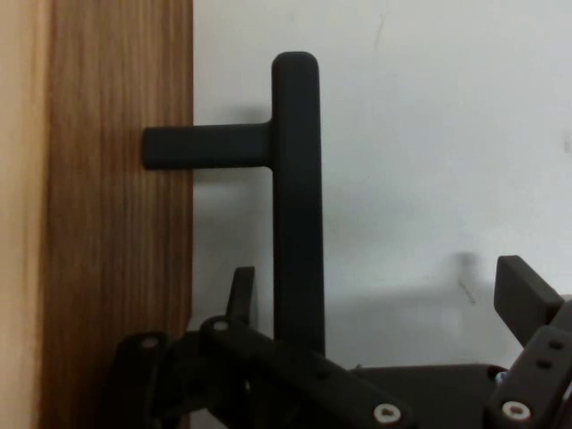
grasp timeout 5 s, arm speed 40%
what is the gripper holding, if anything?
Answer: nothing gripped
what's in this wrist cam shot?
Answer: A black bar-style handle against a white surface with a wood strip on the left, and black gripper fingers at the bottom.
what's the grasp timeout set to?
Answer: The grasp timeout is 5 s.
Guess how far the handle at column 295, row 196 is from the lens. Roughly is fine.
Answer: 6 inches
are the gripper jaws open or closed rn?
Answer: open, spread apart
